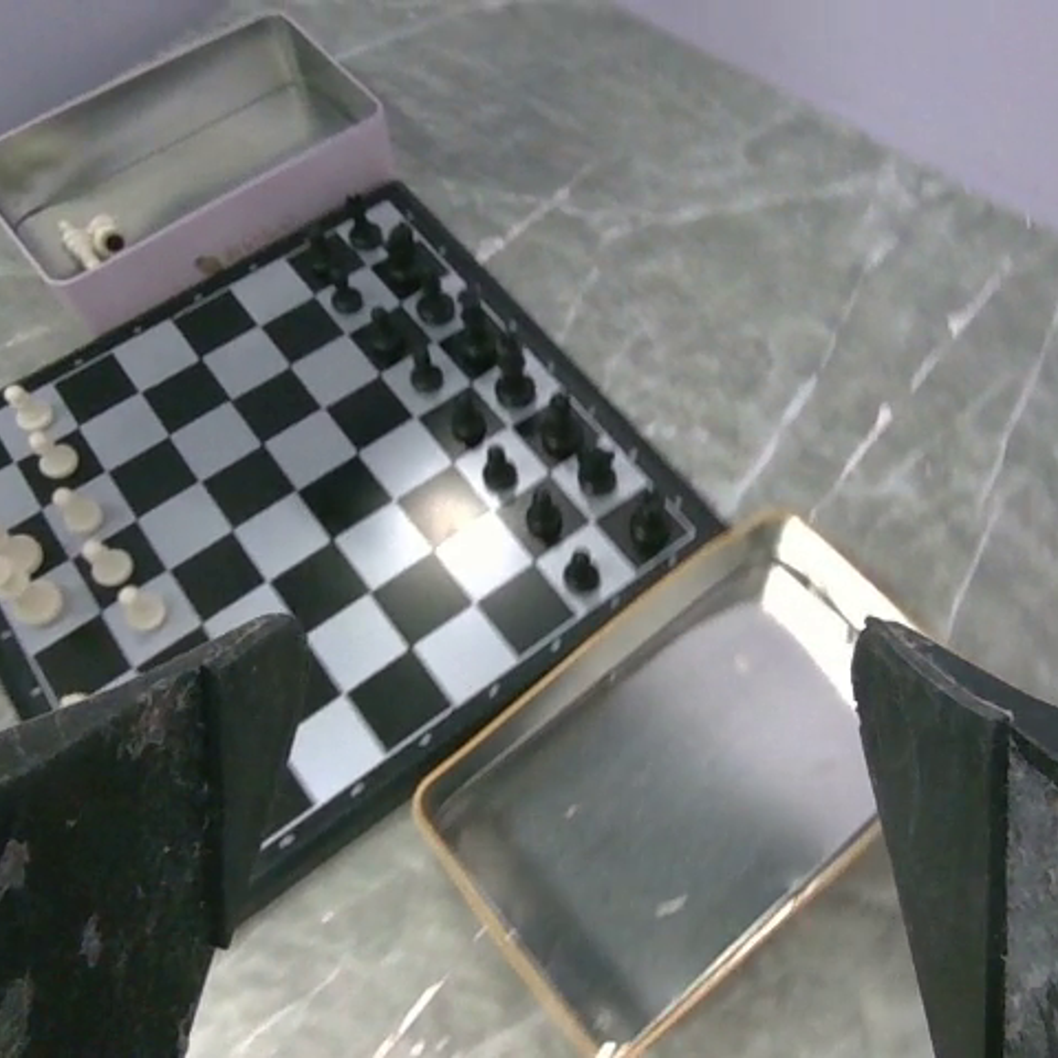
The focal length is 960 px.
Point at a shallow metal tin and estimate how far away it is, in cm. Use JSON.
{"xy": [651, 810], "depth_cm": 38.0}
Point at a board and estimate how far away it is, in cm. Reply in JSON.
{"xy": [281, 472], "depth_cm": 43.5}
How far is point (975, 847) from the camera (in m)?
0.10
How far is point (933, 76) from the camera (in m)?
0.51
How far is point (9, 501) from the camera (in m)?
0.43
